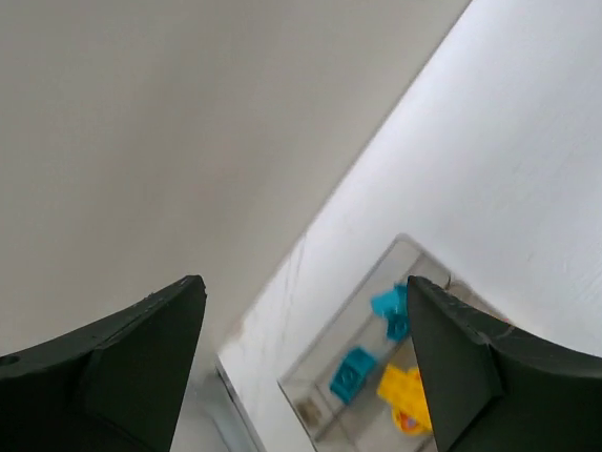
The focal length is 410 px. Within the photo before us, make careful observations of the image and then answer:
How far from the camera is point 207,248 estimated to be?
54.3 centimetres

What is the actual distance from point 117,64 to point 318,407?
0.41m

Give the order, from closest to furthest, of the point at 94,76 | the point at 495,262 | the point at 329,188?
the point at 94,76, the point at 495,262, the point at 329,188

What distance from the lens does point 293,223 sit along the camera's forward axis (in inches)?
23.23

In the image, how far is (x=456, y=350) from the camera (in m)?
0.09

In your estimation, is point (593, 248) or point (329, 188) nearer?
point (593, 248)

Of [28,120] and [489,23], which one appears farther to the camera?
[489,23]

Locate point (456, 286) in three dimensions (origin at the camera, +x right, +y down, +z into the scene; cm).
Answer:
(16.8, 6.5, 43.5)

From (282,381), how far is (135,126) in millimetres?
323

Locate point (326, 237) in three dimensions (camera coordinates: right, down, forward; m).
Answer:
(0.036, 0.016, 0.580)

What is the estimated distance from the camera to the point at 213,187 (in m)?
0.50

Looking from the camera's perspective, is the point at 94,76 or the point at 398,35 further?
the point at 398,35

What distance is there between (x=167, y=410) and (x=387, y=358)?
362 millimetres

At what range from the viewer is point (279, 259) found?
0.61 meters

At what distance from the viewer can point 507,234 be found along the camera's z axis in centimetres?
41.7

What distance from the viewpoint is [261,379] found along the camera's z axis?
1.884 ft

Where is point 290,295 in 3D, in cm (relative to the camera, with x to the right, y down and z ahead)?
(-1.5, 10.0, 58.9)

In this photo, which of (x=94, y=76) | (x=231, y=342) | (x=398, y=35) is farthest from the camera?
(x=231, y=342)

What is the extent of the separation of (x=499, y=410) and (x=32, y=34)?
42.3 cm

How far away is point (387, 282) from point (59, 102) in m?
0.39

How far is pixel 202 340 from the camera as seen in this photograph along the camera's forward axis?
627 millimetres

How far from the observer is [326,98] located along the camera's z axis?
0.51 m

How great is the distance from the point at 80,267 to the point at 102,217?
7.0 cm
